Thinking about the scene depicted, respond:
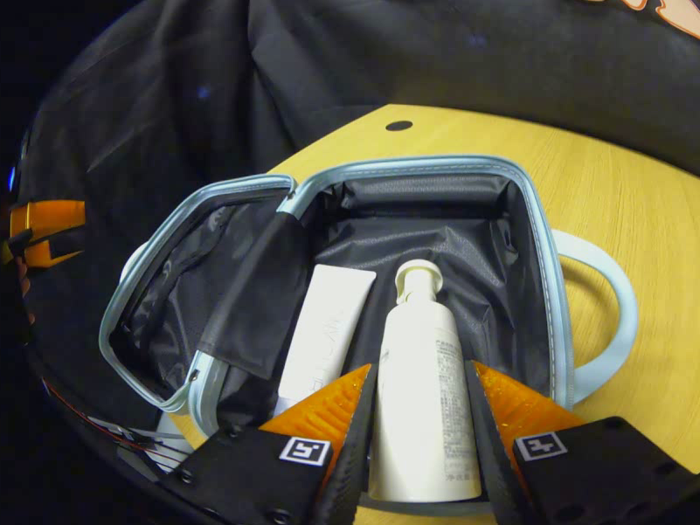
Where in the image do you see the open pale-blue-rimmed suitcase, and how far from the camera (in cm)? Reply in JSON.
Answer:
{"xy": [535, 218], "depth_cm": 17.2}

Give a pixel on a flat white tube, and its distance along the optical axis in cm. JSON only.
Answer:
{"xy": [322, 335], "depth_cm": 24.0}

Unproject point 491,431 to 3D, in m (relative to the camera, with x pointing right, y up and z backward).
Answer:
(0.045, -0.070, -0.074)

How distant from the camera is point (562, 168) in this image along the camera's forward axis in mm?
309

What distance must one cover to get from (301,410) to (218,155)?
3.460 ft

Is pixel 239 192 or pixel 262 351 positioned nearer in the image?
pixel 262 351

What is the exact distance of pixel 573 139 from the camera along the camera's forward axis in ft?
1.129

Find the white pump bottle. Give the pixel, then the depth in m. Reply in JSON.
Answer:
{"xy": [423, 383], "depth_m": 0.110}

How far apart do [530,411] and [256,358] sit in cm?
19.9

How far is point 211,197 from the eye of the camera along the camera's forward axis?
36.6cm

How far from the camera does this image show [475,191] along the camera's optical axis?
0.252m

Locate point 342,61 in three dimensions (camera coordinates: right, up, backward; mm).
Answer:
(-63, 572, -549)

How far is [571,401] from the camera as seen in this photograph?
0.095 m

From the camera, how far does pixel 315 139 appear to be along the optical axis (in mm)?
813

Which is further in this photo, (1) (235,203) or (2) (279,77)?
(2) (279,77)

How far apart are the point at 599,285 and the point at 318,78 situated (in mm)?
825

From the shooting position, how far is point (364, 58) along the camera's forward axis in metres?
0.505

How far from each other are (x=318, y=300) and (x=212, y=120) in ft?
2.880

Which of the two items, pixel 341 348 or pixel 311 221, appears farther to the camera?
pixel 311 221

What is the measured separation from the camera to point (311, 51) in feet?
1.771
